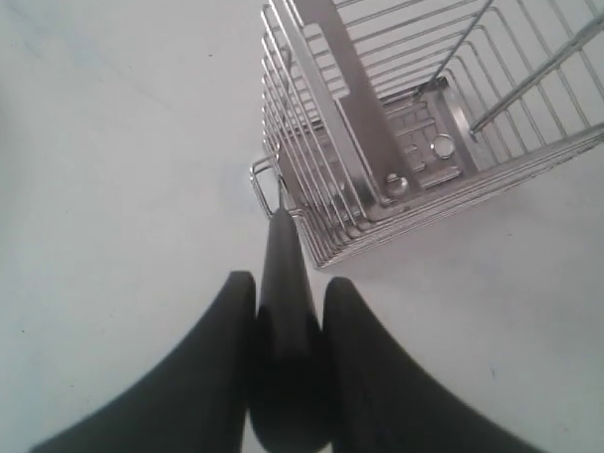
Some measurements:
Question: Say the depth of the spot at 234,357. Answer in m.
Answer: Approx. 0.084 meters.

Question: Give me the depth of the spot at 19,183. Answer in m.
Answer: Approx. 0.339 meters.

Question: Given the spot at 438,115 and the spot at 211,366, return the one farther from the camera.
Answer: The spot at 438,115.

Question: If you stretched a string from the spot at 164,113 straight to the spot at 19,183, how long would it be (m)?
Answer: Approx. 0.111 meters.

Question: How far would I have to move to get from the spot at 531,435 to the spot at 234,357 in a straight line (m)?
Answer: Approx. 0.317 meters.

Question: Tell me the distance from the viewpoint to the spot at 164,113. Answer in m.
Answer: Approx. 0.366 meters.

